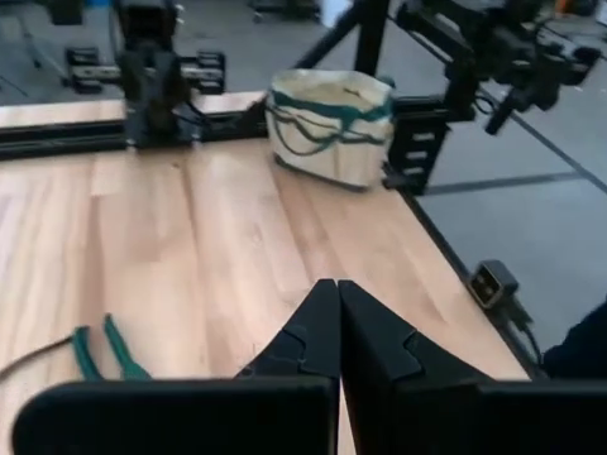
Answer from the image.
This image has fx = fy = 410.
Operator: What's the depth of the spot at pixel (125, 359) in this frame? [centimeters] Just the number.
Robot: 41.5
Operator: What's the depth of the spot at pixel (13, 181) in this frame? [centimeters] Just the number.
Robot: 61.6
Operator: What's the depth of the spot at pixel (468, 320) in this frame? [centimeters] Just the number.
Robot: 50.6
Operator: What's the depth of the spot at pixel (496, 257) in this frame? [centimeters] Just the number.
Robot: 178.8
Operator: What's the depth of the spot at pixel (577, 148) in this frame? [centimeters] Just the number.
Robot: 254.3
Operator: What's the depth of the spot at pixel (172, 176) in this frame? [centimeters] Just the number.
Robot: 65.8
